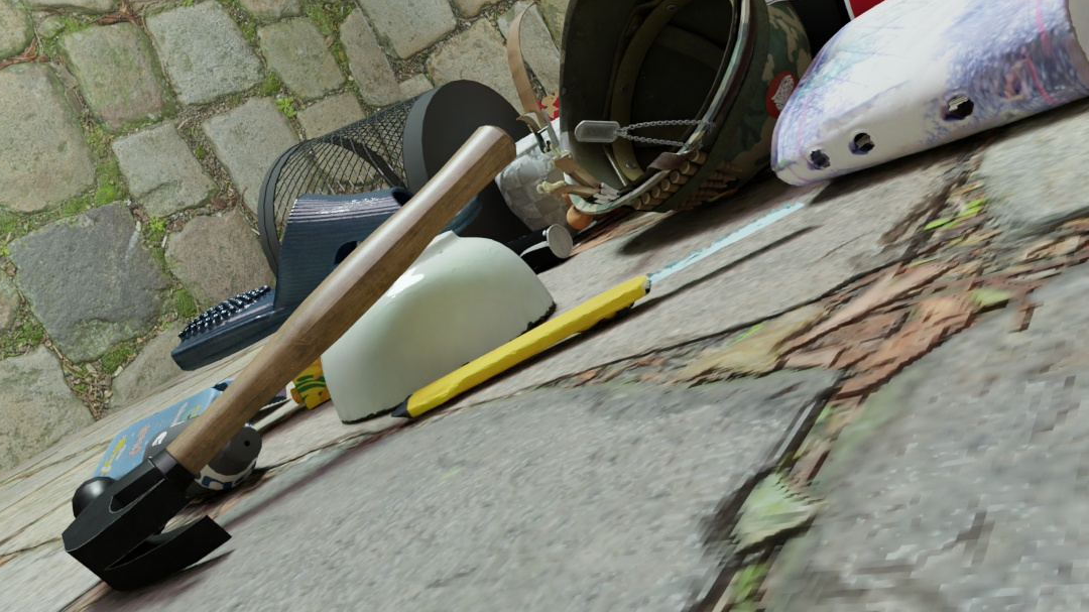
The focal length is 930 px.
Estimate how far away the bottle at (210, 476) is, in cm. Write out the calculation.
Edges: (144, 456), (258, 456)
Physical span ≈ 6.9 cm
Apparent span = 258 - 144 = 114 px
Distance = focal length * physical span / apparent span = 930 * 6.9 / 114 = 56.3 cm
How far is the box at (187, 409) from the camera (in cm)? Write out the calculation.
Edges: (92, 474), (284, 392)
Physical span ≈ 18.5 cm
Apparent span = sqrt((284 - 92)^2 + (474 - 392)^2) = 209 px
Distance = focal length * physical span / apparent span = 930 * 18.5 / 209 = 82.3 cm
